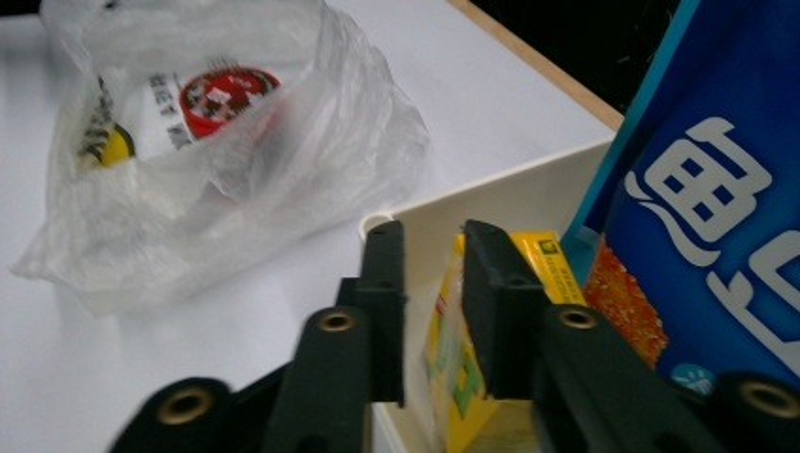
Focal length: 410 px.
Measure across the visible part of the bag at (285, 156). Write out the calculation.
Real size: about 26.4 cm
Edge pixels: (51, 156), (423, 156)
Size in the image = 423 - 51 = 372 px
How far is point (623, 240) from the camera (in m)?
0.158
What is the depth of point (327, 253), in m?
0.281
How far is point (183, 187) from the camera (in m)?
0.236
